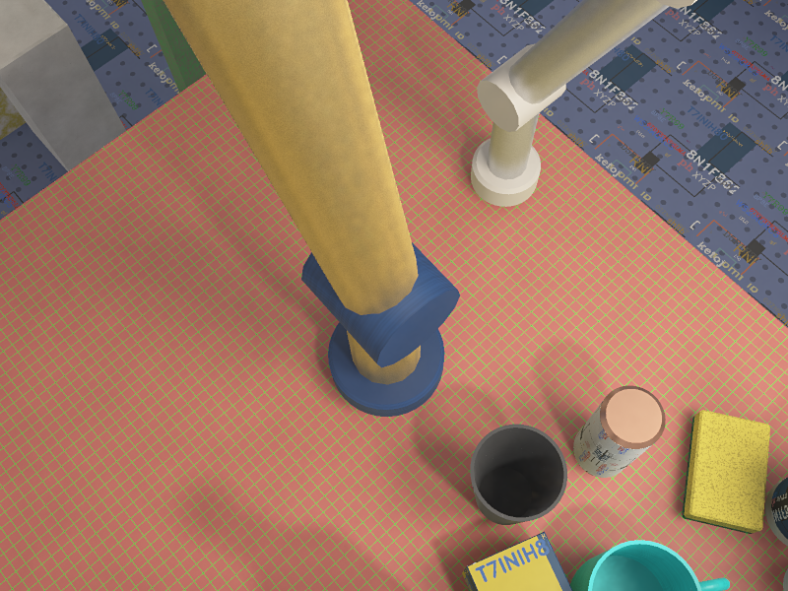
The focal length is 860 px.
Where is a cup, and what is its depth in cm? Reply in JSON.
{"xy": [517, 474], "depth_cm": 81.2}
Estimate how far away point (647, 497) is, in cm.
80.6
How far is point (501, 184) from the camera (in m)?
0.895
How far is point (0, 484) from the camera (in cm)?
82.3
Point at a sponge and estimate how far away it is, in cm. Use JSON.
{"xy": [727, 472], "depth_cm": 78.7}
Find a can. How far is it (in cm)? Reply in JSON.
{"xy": [619, 431], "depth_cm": 69.4}
